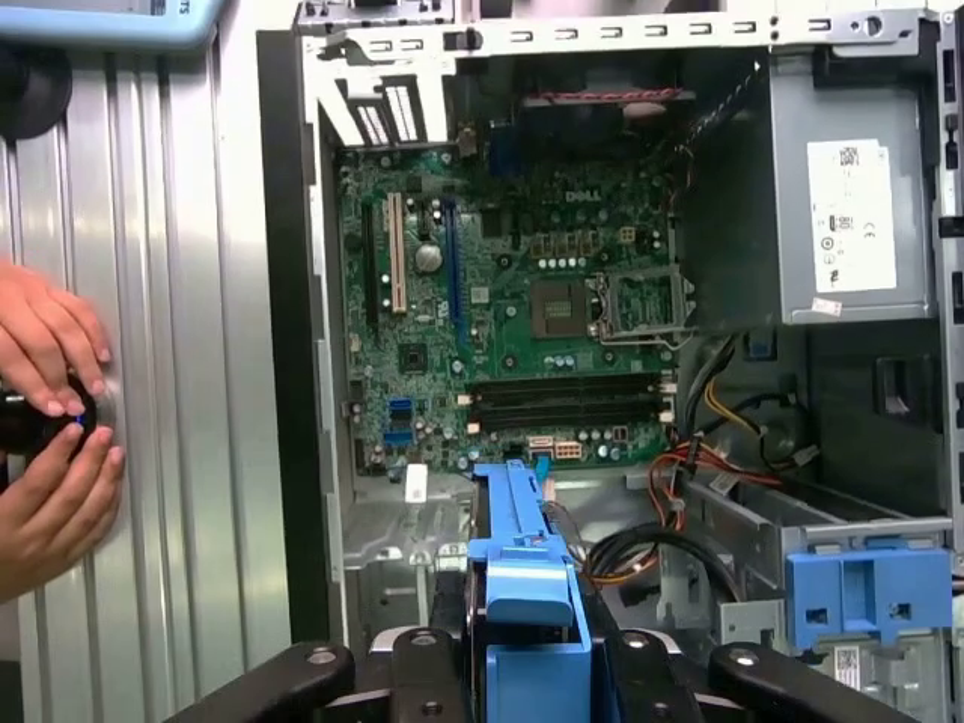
Question: To get the grey box at pixel (744, 217) over to the motherboard at pixel (517, 302), would it have to go right or left in the image?
Answer: Left.

Question: Does the grey box at pixel (744, 217) span less than 300 mm in width? Yes or no?
Answer: Yes.

